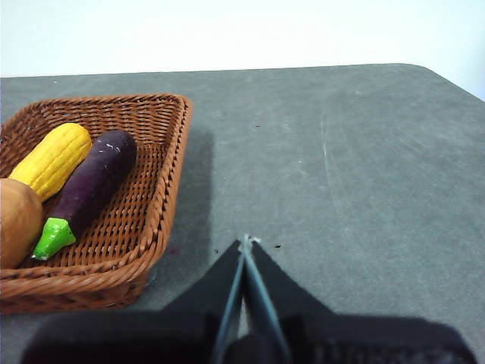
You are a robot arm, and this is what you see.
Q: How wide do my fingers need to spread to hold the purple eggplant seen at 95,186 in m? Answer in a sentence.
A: The purple eggplant seen at 95,186 has a width of 0.036 m.
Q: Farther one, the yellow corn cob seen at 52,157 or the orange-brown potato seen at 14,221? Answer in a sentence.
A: For the yellow corn cob seen at 52,157 versus the orange-brown potato seen at 14,221, the deeper object is the yellow corn cob.
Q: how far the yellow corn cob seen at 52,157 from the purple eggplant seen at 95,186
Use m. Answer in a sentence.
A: The yellow corn cob seen at 52,157 and the purple eggplant seen at 95,186 are 0.063 m apart.
